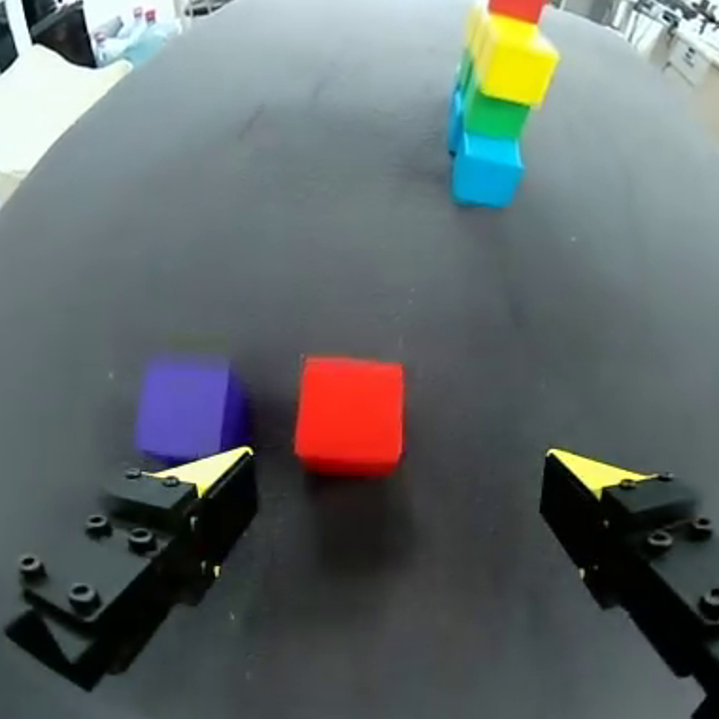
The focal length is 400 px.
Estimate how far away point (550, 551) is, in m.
0.121
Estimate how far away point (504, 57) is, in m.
0.150
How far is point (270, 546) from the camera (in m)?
0.114
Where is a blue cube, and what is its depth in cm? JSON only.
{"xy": [485, 178], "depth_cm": 19.6}
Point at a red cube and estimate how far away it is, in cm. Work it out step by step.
Location: (351, 397)
Endpoints: (299, 413), (402, 420)
Span in the image = √((402 − 299)² + (420 − 413)²) = 103 px
Actual span ≈ 3.1 cm
Depth = focal length × actual span ÷ span in the image = 400 × 3.1 ÷ 103 = 12.0 cm
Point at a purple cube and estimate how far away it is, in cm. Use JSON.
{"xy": [193, 397], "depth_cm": 10.9}
